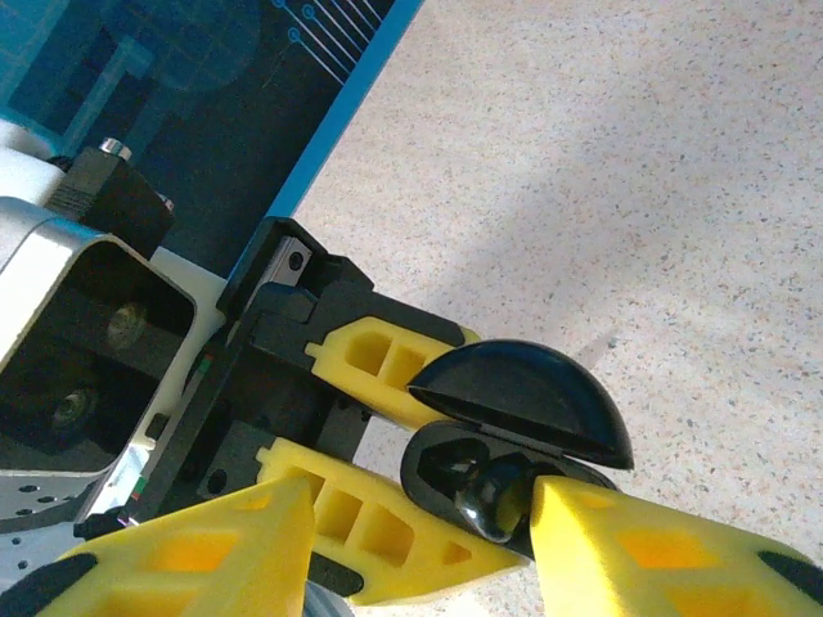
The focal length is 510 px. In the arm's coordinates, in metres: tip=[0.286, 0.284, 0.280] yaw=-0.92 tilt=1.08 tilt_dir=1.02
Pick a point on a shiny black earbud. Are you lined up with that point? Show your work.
Shiny black earbud: pixel (486, 504)
Spot straight below the gripper: (453, 507)
Error right in the picture: about 0.011 m
Error up in the picture: about -0.001 m
Picture right, in the arm's axes = (cos(yaw), sin(yaw)) = (cos(-0.92), sin(-0.92)) = (0.606, -0.796)
Picture up, in the arm's axes = (-sin(yaw), cos(yaw)) = (0.796, 0.606)
Move = error right * picture right + error up * picture up = 0.011 * (0.606, -0.796) + (-0.001) * (0.796, 0.606) = (0.006, -0.009) m
Goal = tip + move = (0.286, 0.284) + (0.006, -0.009) = (0.292, 0.275) m
Length of the move = sqrt(0.006^2 + (-0.009)^2) = 0.011 m
Lined up (within 0.02 m)? 0.011 < 0.02, so yes
